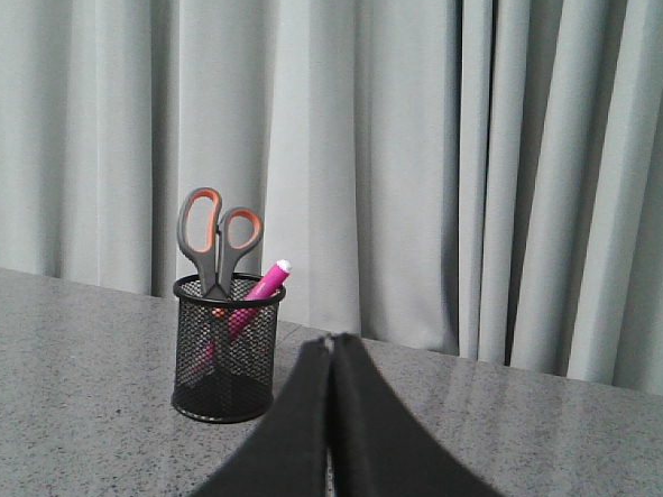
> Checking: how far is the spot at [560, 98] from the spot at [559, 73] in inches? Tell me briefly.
Somewhere around 1.0 in.
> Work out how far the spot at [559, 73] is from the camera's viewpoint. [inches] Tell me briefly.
The camera is 21.9 in from the spot at [559, 73].
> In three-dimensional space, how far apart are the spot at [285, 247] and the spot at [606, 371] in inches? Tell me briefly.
Around 14.9 in.
